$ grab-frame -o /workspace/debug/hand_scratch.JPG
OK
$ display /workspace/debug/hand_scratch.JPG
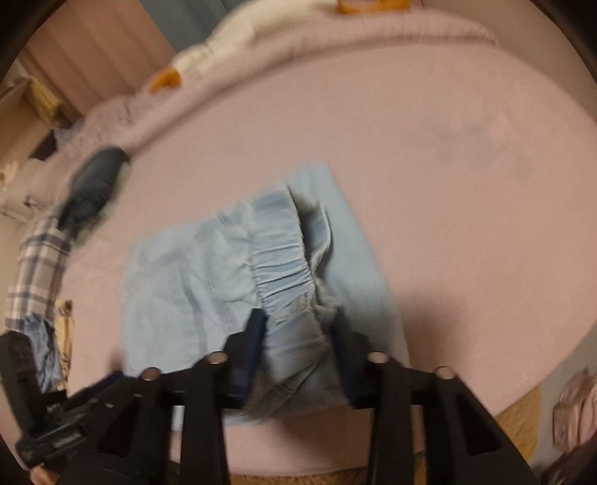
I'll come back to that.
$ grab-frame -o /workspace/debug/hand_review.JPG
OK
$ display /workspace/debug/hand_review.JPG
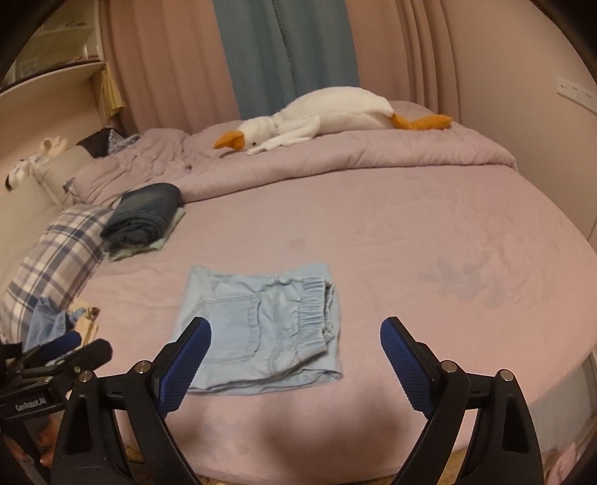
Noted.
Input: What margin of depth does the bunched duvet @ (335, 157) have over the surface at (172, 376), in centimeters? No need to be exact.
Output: About 55cm.
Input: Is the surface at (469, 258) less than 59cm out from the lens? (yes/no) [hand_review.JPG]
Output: Yes.
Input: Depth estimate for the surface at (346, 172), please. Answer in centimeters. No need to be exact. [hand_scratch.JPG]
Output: About 20cm.
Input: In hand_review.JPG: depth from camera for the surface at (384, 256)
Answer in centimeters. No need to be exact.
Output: About 37cm.
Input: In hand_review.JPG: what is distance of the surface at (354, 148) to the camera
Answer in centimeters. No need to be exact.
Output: About 61cm.
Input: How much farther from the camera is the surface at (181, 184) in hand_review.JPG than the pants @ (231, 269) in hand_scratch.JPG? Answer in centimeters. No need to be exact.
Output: 51cm.
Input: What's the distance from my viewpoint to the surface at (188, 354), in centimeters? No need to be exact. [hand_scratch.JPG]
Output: About 16cm.
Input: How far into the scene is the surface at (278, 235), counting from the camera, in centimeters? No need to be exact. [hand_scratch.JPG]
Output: About 15cm.
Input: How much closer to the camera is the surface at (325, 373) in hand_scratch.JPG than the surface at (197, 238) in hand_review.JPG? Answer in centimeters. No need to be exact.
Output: 42cm.
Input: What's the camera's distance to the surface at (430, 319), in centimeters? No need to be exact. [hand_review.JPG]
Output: About 26cm.
